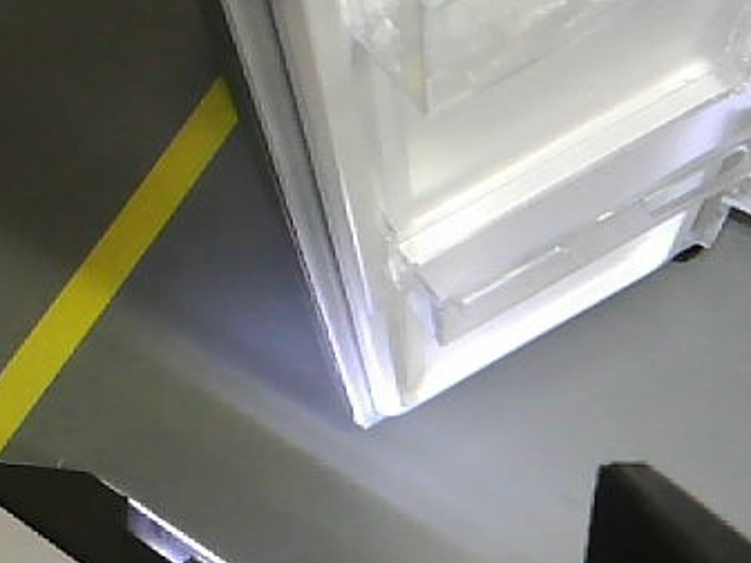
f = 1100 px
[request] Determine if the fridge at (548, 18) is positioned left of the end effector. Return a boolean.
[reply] False
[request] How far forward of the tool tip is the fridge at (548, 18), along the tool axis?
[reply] Roughly 36.1cm.
